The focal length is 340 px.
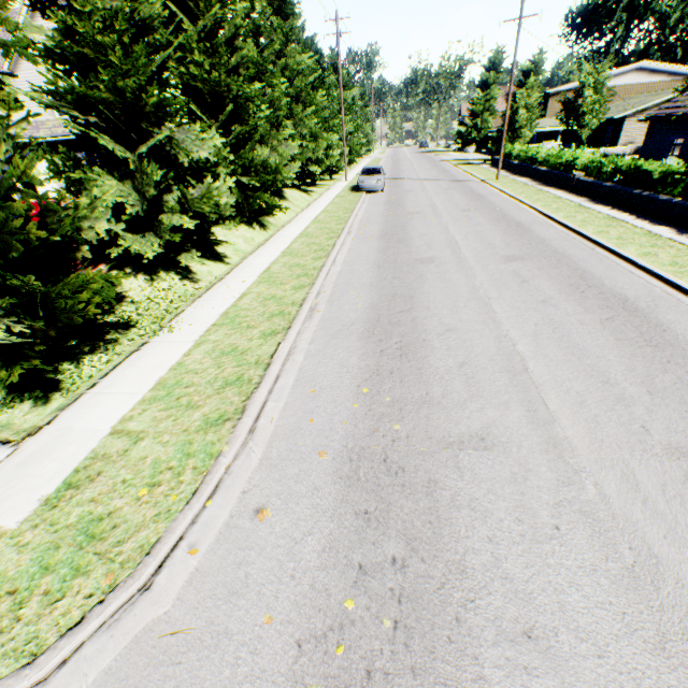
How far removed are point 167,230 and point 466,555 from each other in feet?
30.7

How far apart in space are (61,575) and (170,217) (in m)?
8.27

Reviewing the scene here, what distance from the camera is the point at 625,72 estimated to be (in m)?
43.6

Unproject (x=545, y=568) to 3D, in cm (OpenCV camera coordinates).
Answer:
(191, 212, 325)

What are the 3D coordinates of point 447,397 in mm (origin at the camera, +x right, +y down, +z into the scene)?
(1640, 841, 5438)

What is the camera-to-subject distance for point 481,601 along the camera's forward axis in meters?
3.06

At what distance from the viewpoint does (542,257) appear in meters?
10.7

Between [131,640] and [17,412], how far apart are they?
16.0 ft

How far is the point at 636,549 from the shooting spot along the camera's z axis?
10.9ft

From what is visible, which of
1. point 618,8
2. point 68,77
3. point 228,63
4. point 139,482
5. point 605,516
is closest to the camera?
point 605,516

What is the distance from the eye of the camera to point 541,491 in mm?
3932

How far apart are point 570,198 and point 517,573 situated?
20.4 meters

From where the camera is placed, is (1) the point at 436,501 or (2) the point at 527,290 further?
(2) the point at 527,290

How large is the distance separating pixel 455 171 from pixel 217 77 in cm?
2812

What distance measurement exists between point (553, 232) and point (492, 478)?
12.3 metres

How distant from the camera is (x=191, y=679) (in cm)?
273

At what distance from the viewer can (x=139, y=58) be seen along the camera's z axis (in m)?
7.73

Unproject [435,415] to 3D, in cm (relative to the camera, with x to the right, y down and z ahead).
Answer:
(136, 106, 511)

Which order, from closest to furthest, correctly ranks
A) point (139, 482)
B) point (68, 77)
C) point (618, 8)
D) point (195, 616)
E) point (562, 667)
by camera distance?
point (562, 667)
point (195, 616)
point (139, 482)
point (68, 77)
point (618, 8)

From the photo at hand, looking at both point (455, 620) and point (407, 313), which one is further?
point (407, 313)

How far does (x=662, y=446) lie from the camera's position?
14.3 ft

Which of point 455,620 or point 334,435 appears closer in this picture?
point 455,620

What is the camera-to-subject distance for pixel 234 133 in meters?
13.4
